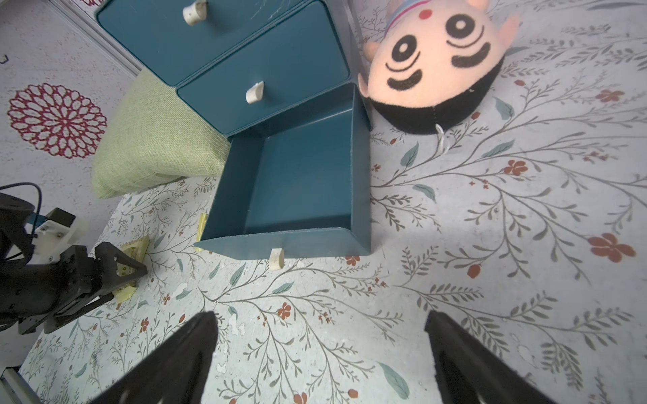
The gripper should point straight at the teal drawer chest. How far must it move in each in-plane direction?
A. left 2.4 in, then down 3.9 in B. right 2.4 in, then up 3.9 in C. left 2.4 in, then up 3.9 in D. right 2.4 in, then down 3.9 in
C.
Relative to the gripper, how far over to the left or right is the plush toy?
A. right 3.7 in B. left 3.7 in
A.
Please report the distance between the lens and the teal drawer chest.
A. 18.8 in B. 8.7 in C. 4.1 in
B.
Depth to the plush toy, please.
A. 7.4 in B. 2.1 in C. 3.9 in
A.
